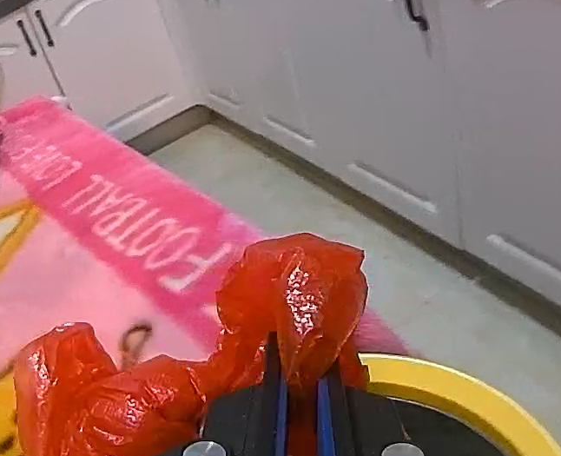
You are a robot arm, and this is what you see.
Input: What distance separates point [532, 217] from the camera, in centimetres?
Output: It's roughly 73.5 centimetres from the lens.
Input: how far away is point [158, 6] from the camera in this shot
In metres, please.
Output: About 1.618 metres from the camera.
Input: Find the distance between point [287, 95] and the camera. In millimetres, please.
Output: 1231 millimetres or so.
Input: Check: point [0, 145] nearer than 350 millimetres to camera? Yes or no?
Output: No.
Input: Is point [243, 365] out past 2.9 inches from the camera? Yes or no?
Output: Yes.
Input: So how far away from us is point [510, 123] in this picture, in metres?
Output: The depth is 0.677 metres.
